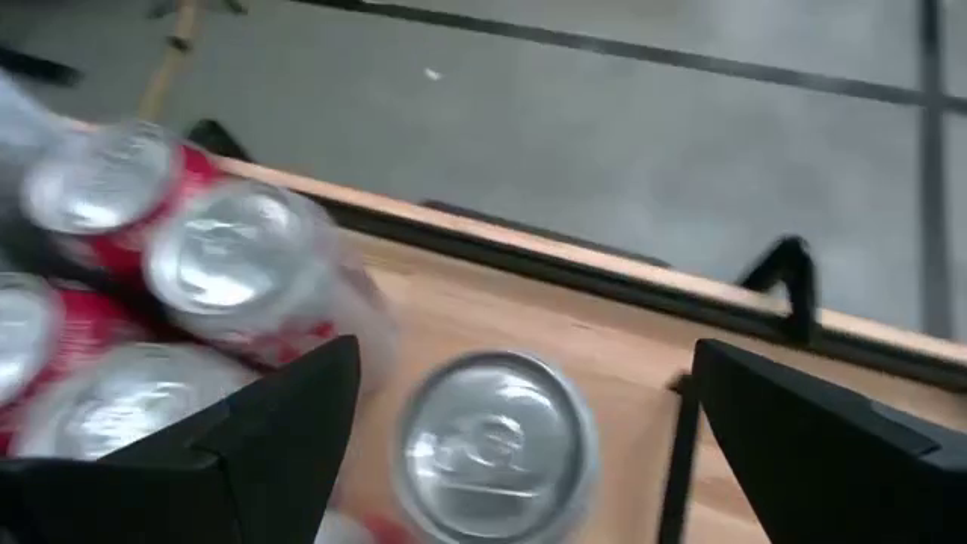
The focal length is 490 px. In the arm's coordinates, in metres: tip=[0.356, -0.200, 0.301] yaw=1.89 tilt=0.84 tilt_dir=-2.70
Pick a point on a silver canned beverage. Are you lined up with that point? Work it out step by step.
Silver canned beverage: at (494, 454)
Spot straight below the gripper: (545, 396)
Gap right in the image ≈ -0.015 m
Gap up in the image ≈ -0.015 m
Image right, in the arm's axes = (cos(yaw), sin(yaw)) = (cos(1.89), sin(1.89)) = (-0.314, 0.949)
Image up, in the arm's axes = (-sin(yaw), cos(yaw)) = (-0.949, -0.314)
Move = gap right * image right + gap up * image up = -0.015 * (-0.314, 0.949) + (-0.015) * (-0.949, -0.314) = (0.019, -0.010) m
Target = tip + move = (0.356, -0.200) + (0.019, -0.010) = (0.375, -0.210) m
Distance to move = sqrt(0.019^2 + (-0.010)^2) = 0.021 m
Lined up (within 0.02 m)? 0.021 >= 0.02, so no
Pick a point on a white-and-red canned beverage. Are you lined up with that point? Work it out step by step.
White-and-red canned beverage: at (260, 281)
Spot straight below the gripper: (545, 396)
Gap right in the image ≈ -0.092 m
Gap up in the image ≈ 0.039 m
Image right, in the arm's axes = (cos(yaw), sin(yaw)) = (cos(1.89), sin(1.89)) = (-0.314, 0.949)
Image up, in the arm's axes = (-sin(yaw), cos(yaw)) = (-0.949, -0.314)
Move = gap right * image right + gap up * image up = -0.092 * (-0.314, 0.949) + 0.039 * (-0.949, -0.314) = (-0.008, -0.100) m
Target = tip + move = (0.356, -0.200) + (-0.008, -0.100) = (0.348, -0.300) m
Distance to move = sqrt((-0.008)^2 + (-0.100)^2) = 0.100 m
Lined up (within 0.02 m)? 0.100 >= 0.02, so no
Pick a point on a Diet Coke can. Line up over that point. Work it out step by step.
Diet Coke can: at (62, 322)
Spot straight below the gripper: (545, 396)
Gap right in the image ≈ -0.161 m
Gap up in the image ≈ 0.026 m
Image right, in the arm's axes = (cos(yaw), sin(yaw)) = (cos(1.89), sin(1.89)) = (-0.314, 0.949)
Image up, in the arm's axes = (-sin(yaw), cos(yaw)) = (-0.949, -0.314)
Move = gap right * image right + gap up * image up = -0.161 * (-0.314, 0.949) + 0.026 * (-0.949, -0.314) = (0.026, -0.161) m
Target = tip + move = (0.356, -0.200) + (0.026, -0.161) = (0.382, -0.361) m
Distance to move = sqrt(0.026^2 + (-0.161)^2) = 0.163 m
Lined up before the move (within 0.02 m)? 0.163 >= 0.02, so no
